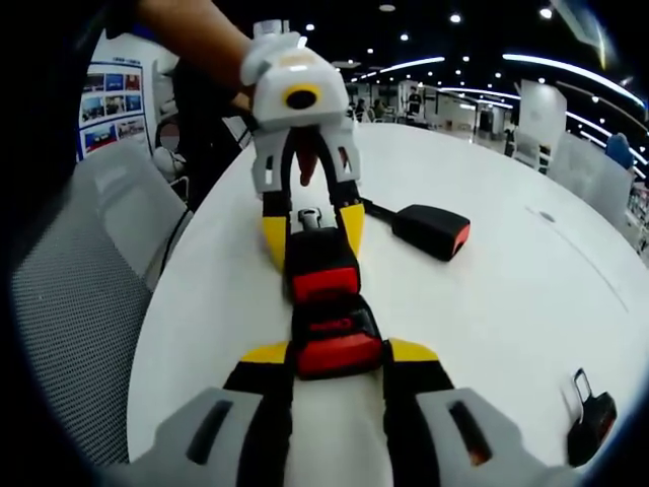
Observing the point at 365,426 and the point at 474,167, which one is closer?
the point at 365,426

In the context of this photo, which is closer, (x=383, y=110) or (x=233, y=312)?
(x=233, y=312)

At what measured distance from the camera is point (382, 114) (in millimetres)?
4990

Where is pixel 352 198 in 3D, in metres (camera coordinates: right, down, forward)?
(0.016, -0.041, 0.172)

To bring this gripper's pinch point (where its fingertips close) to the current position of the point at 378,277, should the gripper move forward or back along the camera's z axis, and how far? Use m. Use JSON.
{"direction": "forward", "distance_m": 0.045}

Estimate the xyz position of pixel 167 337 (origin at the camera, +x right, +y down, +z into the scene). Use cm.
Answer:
(-13.4, 7.2, 12.5)

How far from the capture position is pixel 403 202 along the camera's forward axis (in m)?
0.279

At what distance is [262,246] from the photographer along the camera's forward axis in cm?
21.7

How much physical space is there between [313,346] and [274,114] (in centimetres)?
15.8

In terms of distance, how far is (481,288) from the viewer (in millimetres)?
148

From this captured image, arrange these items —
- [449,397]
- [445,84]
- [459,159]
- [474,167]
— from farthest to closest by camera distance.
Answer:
[445,84]
[459,159]
[474,167]
[449,397]

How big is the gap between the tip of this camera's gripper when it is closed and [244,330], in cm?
6.7

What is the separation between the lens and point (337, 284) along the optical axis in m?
0.137

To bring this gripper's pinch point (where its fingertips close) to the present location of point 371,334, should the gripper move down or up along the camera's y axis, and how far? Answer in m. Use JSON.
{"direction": "up", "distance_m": 0.018}

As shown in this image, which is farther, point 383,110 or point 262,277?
point 383,110

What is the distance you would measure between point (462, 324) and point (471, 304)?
0.021 meters

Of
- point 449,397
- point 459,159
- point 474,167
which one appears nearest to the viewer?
point 449,397

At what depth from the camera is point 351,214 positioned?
17.2cm

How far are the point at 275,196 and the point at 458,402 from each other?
0.577 feet

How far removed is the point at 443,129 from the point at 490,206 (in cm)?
595.3

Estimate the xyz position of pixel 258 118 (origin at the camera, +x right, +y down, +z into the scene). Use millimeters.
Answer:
(-58, -102, 137)

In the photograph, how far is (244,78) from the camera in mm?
117

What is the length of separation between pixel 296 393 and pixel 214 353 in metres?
0.065

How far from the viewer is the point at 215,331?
0.440ft

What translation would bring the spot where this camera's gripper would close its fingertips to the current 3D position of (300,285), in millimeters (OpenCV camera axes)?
(-24, -38, 9)

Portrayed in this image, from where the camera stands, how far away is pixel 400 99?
4694 mm

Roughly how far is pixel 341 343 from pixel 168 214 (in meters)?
0.335
